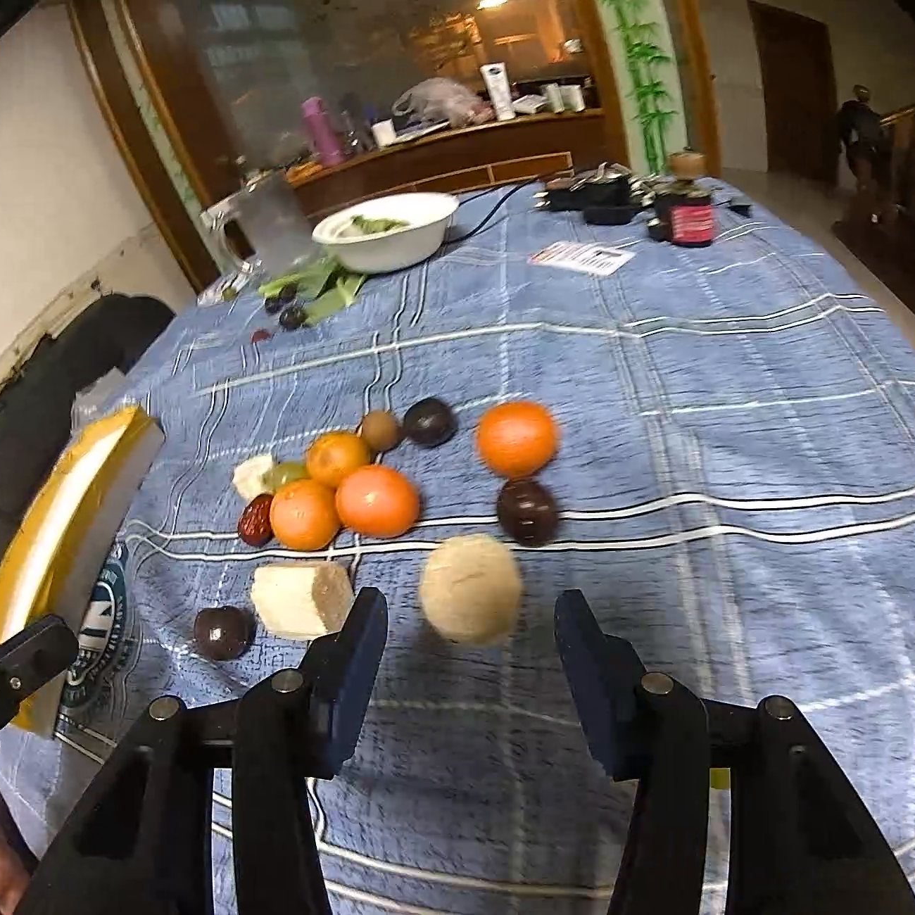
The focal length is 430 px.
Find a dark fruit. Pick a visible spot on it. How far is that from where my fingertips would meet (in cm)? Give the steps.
Where the fingertips would meet: at (471, 604), depth ≈ 12.9 cm
Dark fruit: at (527, 509), depth ≈ 16.3 cm
Forward = object depth - fingertip depth = 16.3 - 12.9 = 3.4 cm
Right of the fingertips ≈ 2.1 cm
Down from the fingertips ≈ -2.7 cm
Distance = sqrt(forward^2 + right^2 + down^2) = sqrt(3.4^2 + 2.1^2 + (-2.7)^2) = 4.8 cm
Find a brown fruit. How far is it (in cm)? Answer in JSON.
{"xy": [253, 528], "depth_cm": 20.5}
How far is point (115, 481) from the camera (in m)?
0.263
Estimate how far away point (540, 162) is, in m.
0.836
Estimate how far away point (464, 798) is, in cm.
11.5
